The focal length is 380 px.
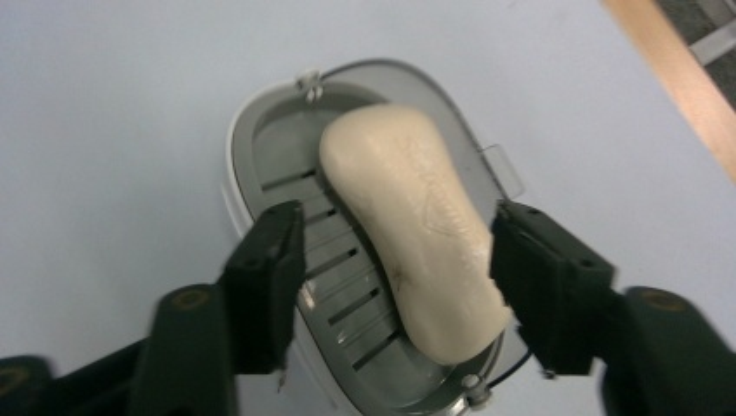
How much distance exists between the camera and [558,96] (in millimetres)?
203

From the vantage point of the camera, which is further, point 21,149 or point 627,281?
point 627,281

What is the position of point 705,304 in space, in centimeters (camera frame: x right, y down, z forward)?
(17.9, 5.1, 19.8)

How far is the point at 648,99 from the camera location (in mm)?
212

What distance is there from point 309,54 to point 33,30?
0.396 feet

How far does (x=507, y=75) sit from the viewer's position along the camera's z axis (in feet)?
0.655

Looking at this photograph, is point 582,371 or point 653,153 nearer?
point 582,371

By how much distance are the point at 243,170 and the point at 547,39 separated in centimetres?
18.3

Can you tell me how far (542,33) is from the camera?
0.208m

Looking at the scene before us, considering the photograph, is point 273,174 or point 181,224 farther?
point 181,224

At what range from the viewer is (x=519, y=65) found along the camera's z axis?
0.662ft

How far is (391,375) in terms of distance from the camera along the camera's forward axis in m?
0.128

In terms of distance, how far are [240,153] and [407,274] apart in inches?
2.69

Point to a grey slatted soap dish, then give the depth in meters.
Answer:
(262, 141), 0.134 meters

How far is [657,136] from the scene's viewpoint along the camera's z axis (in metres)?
0.209

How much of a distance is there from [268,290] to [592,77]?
0.219 m

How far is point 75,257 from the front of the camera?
15.4cm

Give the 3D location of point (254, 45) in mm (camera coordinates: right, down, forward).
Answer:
(-54, -78, 180)
